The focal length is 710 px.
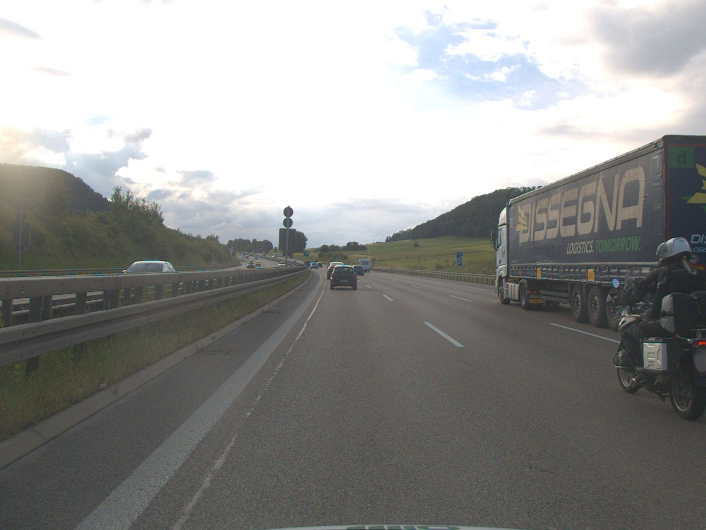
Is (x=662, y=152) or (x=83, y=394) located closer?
(x=83, y=394)

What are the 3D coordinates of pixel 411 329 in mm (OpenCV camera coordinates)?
(1437, 1508, 17423)

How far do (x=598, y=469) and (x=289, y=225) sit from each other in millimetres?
49426

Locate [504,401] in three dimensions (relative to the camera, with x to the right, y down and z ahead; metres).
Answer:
(1.75, 1.50, 8.21)

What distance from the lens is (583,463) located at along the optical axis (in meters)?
5.62

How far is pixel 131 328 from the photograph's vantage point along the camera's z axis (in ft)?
33.2

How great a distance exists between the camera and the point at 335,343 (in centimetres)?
1409

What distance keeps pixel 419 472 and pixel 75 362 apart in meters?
5.26

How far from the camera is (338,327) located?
1772cm

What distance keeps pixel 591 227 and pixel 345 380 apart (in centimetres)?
1126

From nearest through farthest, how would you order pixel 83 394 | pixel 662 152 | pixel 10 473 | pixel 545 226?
pixel 10 473, pixel 83 394, pixel 662 152, pixel 545 226

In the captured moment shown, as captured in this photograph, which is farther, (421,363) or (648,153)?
(648,153)

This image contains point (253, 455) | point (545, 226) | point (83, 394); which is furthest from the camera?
point (545, 226)

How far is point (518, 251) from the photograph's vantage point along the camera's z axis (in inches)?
1048

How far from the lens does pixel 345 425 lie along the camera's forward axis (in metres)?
6.94

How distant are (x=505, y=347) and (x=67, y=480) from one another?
1020 centimetres

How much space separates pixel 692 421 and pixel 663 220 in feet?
26.7

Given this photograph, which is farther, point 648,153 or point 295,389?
point 648,153

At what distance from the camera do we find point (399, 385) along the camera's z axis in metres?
9.35

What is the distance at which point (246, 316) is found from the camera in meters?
19.6

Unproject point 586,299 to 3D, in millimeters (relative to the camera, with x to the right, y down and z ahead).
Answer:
(6347, 895, 19248)

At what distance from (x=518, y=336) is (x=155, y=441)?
437 inches

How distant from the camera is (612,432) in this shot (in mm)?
6723
